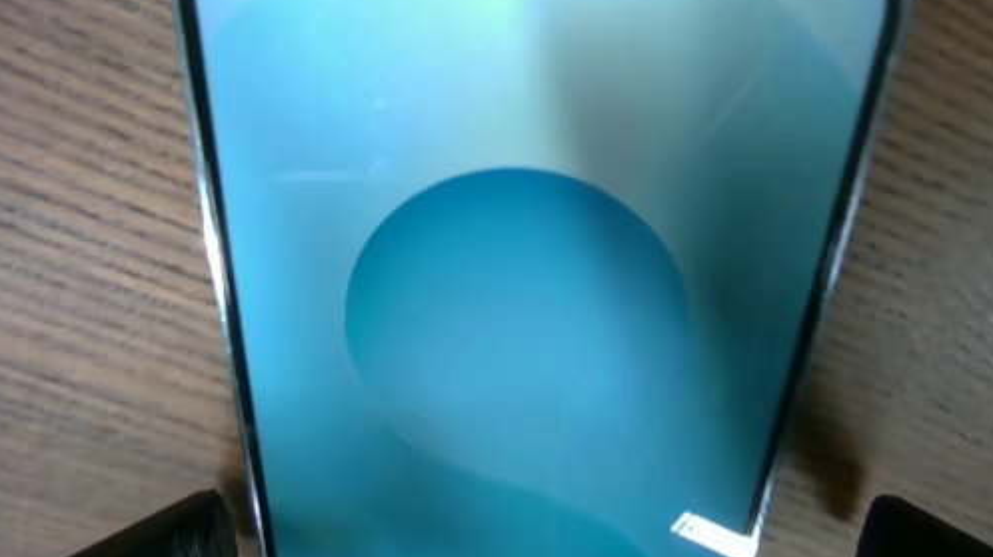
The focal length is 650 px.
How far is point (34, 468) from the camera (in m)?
0.096
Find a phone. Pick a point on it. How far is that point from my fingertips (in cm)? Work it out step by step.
Where the fingertips would meet: pixel (549, 528), depth: about 9.5 cm
Phone: pixel (530, 130), depth: about 6.9 cm
Forward = object depth - fingertip depth = 6.9 - 9.5 = -2.6 cm
Right of the fingertips: about -0.2 cm
Down from the fingertips: about -5.2 cm
Straight-line distance = sqrt(forward^2 + right^2 + down^2) = sqrt((-2.6)^2 + (-0.2)^2 + (-5.2)^2) = 5.8 cm
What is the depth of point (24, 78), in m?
0.073
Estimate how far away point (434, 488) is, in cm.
8.7
